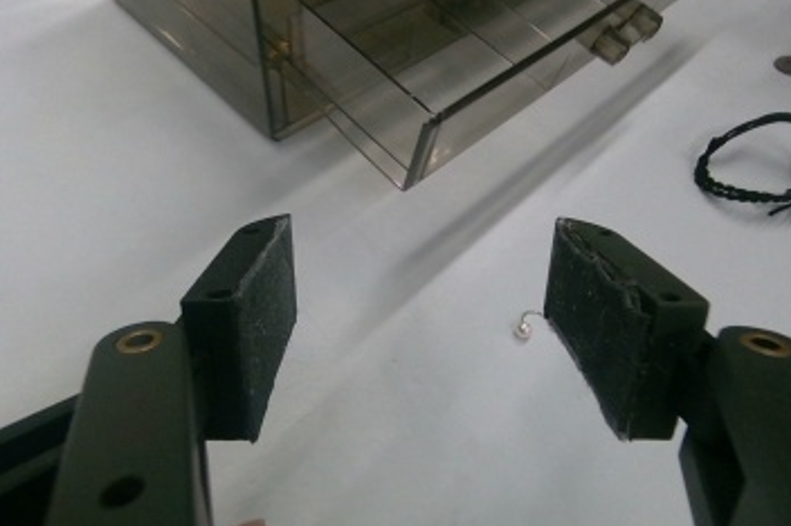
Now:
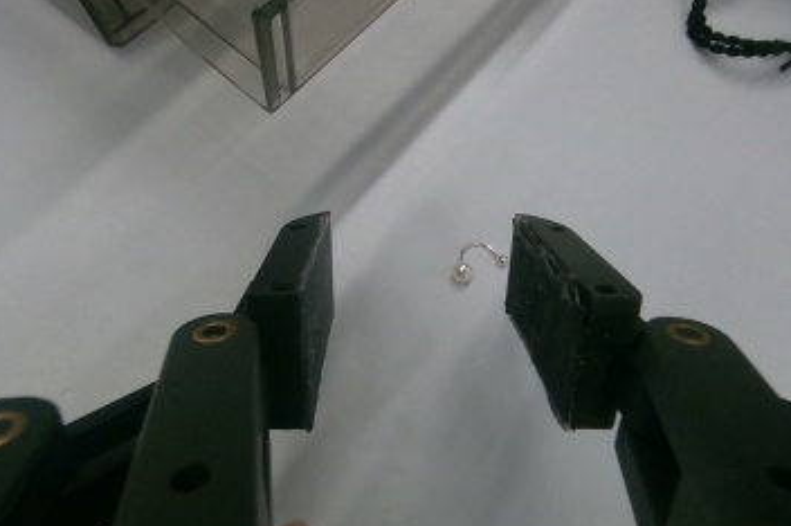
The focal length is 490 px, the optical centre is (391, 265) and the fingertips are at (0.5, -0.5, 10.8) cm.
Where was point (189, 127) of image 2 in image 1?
[322, 200]
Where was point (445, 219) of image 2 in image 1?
[510, 291]
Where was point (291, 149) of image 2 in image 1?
[395, 225]
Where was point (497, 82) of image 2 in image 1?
[551, 198]
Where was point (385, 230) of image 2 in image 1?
[463, 292]
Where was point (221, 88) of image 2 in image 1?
[355, 173]
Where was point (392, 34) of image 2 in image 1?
[474, 156]
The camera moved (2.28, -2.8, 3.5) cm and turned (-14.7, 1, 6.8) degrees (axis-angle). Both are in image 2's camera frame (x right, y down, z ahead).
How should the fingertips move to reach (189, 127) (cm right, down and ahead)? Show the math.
In image 1: (322, 200)
Lens distortion: small
Corrected for the turn = (322, 200) rotated by (14.7, -1, -6.8) degrees = (293, 75)
Parallax in x = 293 - 189 = 104 px
Pixels from centre = 293 - 391 = -98 px
Depth = (focal length · move right - pixels from centre · move ahead) / parallax = (490 · 2.28 - (-98) · 3.5) / 104 = (1117.2 - (-343)) / 104 = 1460.2 / 104 = 14.0 cm
Right of the camera = (x - centre x) · depth / focal length = (189 - 391) · 14.0 / 490 = -5.8 cm
Down from the camera = (y - centre y) · depth / focal length = (127 - 265) · 14.0 / 490 = -3.9 cm
From the fingertips = (right, down, depth) - fingertips = (-5.8, -3.9, 14.0) - (0.5, -0.5, 10.8) = (-6.3, -3.4, 3.2) cm
Between the fingers? no
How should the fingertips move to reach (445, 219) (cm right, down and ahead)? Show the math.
In image 1: (510, 291)
Lens distortion: small
Corrected for the turn = (510, 291) rotated by (14.7, -1, -6.8) degrees = (498, 150)
Parallax in y = 150 - 219 = -69 px
Pixels from centre = 150 - 265 = -115 px
Depth = (focal length · move down - pixels from centre · move ahead) / parallax = (490 · (-2.8) - (-115) · 3.5) / (-69) = (-1372 - (-402.5)) / (-69) = -969.5 / (-69) = 14.1 cm
Right of the camera = (x - centre x) · depth / focal length = (445 - 391) · 14.1 / 490 = 1.6 cm
Down from the camera = (y - centre y) · depth / focal length = (219 - 265) · 14.1 / 490 = -1.3 cm
From the fingertips = (right, down, depth) - fingertips = (1.6, -1.3, 14.1) - (0.5, -0.5, 10.8) = (1.1, -0.8, 3.3) cm
Between the fingers? no
